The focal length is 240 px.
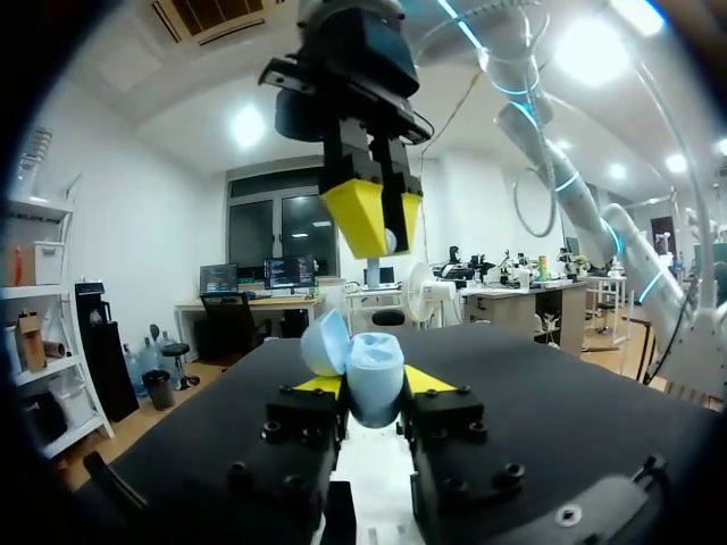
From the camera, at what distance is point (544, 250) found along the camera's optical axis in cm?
262.6

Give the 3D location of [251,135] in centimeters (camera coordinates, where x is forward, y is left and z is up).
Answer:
(200.8, 132.7, 153.8)

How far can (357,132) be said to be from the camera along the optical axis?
10.7 cm

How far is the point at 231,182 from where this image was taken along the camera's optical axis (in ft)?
9.234

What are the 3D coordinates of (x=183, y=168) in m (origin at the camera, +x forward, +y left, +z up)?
(1.981, 2.316, 1.323)

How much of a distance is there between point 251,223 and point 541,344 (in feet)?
10.800

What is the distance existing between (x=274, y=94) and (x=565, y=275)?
2.884 metres

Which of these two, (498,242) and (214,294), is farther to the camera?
(498,242)

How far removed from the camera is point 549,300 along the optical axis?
153.4cm

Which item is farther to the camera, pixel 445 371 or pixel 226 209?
pixel 226 209

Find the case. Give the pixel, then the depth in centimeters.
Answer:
(373, 384), 9.2 centimeters

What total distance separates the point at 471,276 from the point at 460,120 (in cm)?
170.3

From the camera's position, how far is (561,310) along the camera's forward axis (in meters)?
1.358

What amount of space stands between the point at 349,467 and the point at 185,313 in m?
2.825

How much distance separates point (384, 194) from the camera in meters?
0.133

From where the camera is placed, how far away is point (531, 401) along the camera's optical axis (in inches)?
8.89

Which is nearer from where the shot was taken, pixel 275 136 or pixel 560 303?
pixel 560 303

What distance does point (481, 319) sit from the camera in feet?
5.019
